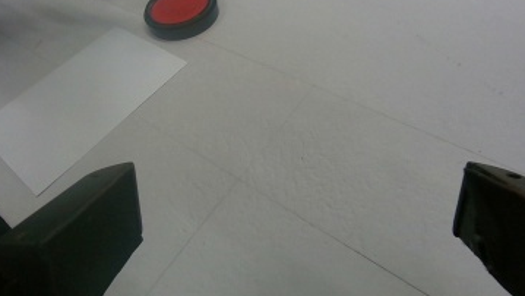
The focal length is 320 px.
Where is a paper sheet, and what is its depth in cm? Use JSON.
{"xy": [53, 123], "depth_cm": 25.0}
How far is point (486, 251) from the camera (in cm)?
8.0
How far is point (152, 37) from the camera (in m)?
0.29
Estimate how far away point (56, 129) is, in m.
0.25
